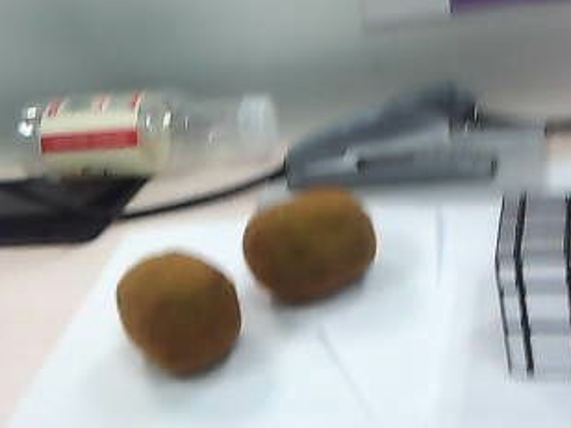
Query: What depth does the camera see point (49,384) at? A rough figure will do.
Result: 44 centimeters
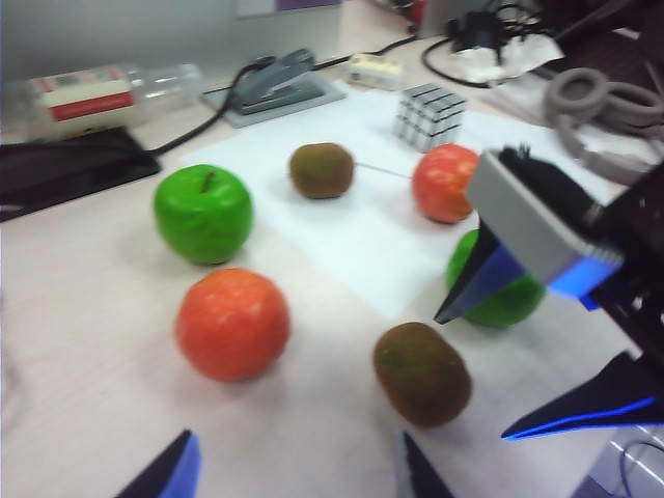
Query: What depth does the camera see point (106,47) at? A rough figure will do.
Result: 53 centimeters
